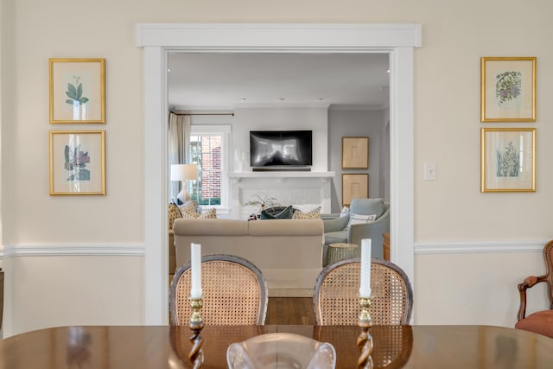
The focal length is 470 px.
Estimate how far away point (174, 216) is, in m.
5.65
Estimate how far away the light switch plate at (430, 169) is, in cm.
294.1
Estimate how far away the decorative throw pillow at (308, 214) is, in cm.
554.1
